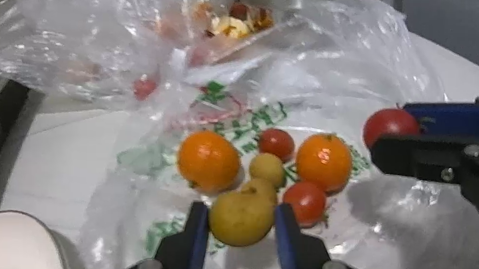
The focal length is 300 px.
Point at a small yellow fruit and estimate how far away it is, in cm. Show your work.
Location: (266, 167)
Edge pixels: (251, 161), (285, 176)
Size in the image = sqrt((285 - 251)^2 + (176 - 161)^2) = 37 px
Physical size ≈ 2.6 cm
Depth = focal length * physical size / size in the image = 300 * 2.6 / 37 = 21.1 cm
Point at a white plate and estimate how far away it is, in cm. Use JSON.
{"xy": [19, 250], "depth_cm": 17.4}
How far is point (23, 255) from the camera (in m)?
0.173
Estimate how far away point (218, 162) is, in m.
0.197
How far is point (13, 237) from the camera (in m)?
0.176
